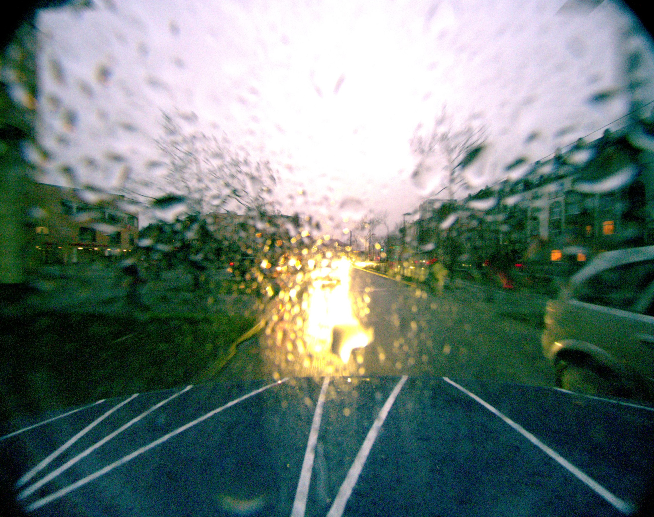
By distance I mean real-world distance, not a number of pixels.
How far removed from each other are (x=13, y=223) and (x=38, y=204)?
110 centimetres

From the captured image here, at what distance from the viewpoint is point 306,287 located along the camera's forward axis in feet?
44.5

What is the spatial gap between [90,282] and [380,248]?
224 ft

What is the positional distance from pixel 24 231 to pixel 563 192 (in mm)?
58487

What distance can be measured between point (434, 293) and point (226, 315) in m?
8.45

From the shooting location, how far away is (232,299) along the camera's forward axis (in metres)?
9.42

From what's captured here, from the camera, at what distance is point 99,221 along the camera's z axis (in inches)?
1682

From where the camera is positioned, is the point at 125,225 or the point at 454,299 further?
the point at 125,225

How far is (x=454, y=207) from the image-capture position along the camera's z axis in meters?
10.5

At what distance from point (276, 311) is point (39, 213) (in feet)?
38.1

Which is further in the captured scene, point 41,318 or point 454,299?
point 454,299

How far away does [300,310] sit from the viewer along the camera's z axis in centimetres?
777

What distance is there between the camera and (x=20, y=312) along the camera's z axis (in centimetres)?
649

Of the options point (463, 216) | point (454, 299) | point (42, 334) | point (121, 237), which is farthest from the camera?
point (463, 216)

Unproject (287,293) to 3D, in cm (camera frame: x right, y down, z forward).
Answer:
(-187, 146, 1039)

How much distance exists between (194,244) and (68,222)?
2866 cm

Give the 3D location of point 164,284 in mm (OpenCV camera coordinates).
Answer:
(-9310, 1302, 13066)

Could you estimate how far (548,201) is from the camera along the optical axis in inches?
1551

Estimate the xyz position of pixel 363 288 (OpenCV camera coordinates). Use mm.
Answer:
(1942, 1517, 12565)

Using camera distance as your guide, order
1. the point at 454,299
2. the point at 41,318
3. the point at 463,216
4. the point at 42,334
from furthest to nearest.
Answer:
the point at 463,216, the point at 454,299, the point at 41,318, the point at 42,334

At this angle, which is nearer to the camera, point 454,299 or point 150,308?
point 150,308

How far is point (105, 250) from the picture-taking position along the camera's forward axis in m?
47.3

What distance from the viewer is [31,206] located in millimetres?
9680
